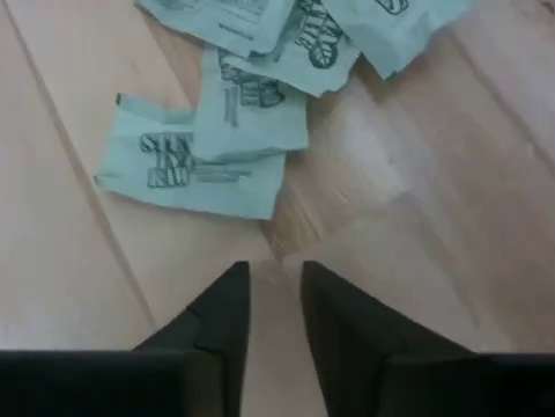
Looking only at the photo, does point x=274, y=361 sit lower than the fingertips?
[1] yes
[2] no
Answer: 1
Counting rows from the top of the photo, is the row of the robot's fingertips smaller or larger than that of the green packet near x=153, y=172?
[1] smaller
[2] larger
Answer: 2
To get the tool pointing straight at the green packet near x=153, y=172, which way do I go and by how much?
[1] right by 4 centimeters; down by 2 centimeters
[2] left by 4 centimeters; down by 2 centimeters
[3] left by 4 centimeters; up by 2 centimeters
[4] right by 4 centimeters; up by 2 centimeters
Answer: 3
